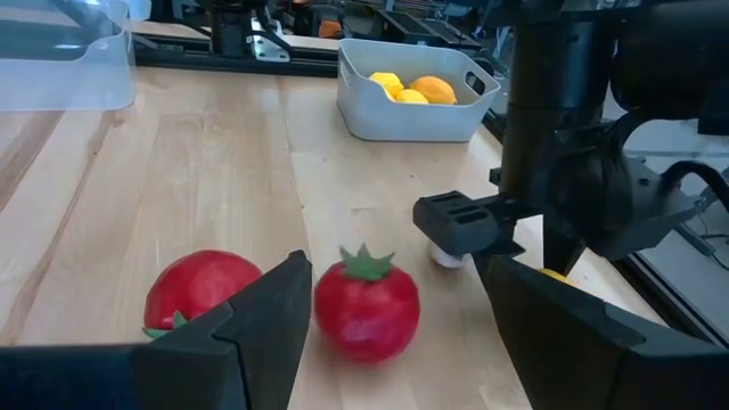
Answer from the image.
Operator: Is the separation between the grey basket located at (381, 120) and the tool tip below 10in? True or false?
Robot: False.
